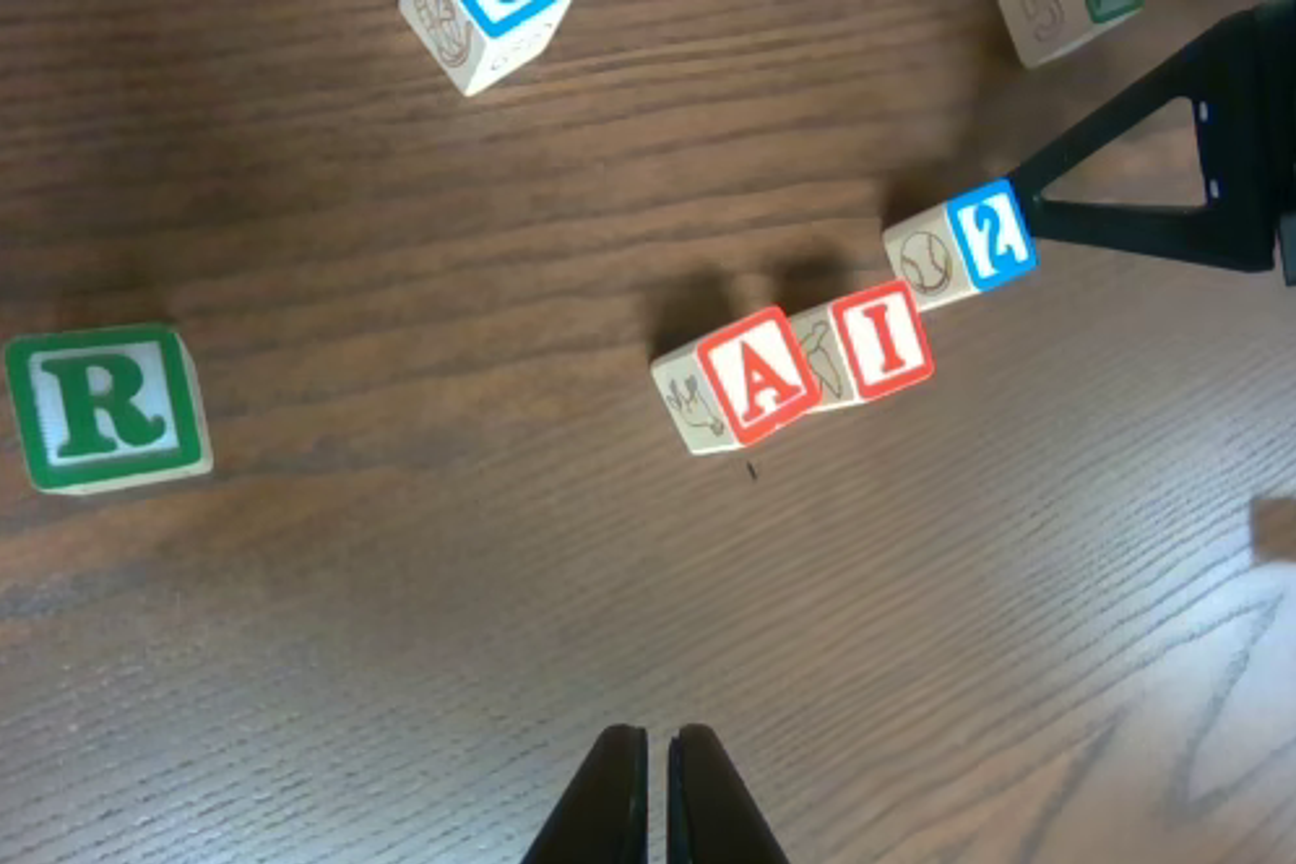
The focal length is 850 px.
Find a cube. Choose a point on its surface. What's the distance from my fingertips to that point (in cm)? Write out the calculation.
Where the fingertips would meet: at (645, 768), depth ≈ 9.5 cm
Cube: at (105, 389), depth ≈ 16.4 cm
Ahead = object depth - fingertip depth = 16.4 - 9.5 = 6.9 cm
Right of the fingertips ≈ -10.7 cm
Down from the fingertips ≈ -4.9 cm
Total distance = √(ahead² + right² + down²) = √(6.9² + (-10.7)² + (-4.9)²) = 13.6 cm
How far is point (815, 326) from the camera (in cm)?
24.2
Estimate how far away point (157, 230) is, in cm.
19.7
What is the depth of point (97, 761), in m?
0.186
